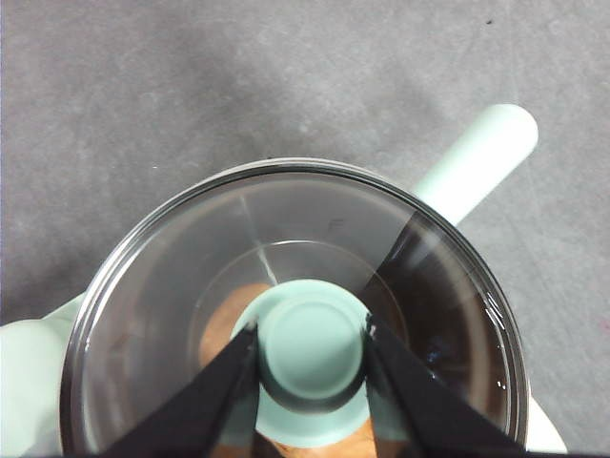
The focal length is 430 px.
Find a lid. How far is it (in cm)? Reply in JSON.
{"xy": [265, 224], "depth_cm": 18.2}
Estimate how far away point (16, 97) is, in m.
0.338
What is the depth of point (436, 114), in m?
0.351
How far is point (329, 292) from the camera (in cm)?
12.0
